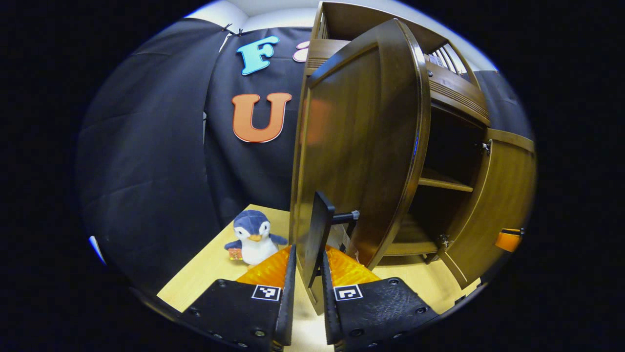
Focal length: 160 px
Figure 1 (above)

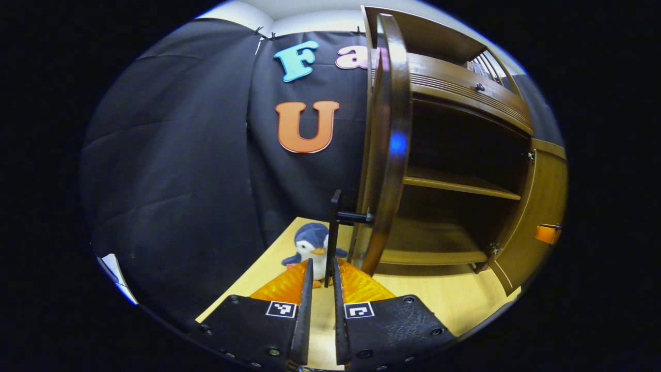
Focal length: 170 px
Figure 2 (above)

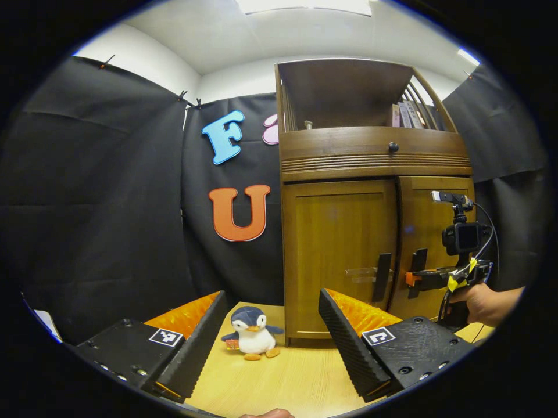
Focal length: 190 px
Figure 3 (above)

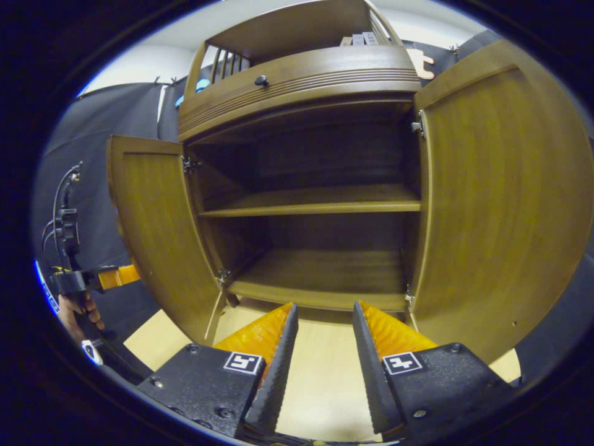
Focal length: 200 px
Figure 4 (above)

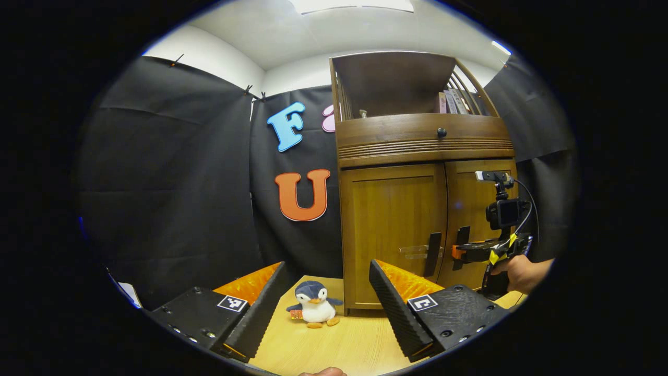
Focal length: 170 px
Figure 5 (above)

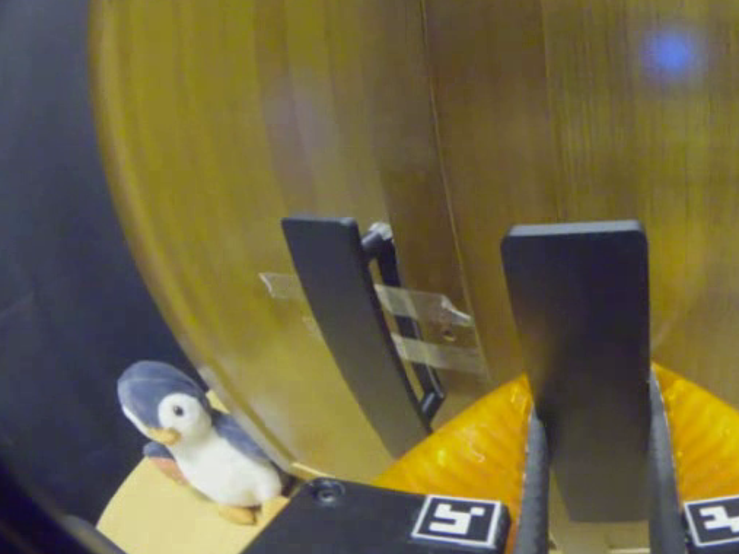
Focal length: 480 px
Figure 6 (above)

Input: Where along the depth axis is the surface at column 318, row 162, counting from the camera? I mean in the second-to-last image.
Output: 90.0 centimetres.
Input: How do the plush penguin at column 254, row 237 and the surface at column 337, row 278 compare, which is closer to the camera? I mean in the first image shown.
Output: The surface at column 337, row 278.
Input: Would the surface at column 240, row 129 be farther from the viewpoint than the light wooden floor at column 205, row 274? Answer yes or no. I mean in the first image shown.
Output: Yes.
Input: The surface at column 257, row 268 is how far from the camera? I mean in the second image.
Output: 41.7 centimetres.
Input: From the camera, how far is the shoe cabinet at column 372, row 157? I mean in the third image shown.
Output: 38.1 centimetres.
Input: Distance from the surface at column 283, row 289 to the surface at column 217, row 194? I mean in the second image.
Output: 66.4 centimetres.
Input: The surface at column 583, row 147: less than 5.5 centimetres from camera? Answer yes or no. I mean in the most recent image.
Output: No.
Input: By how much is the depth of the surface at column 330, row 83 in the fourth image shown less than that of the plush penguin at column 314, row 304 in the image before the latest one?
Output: 10.5 centimetres.
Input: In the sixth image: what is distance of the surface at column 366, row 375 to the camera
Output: 17.7 centimetres.
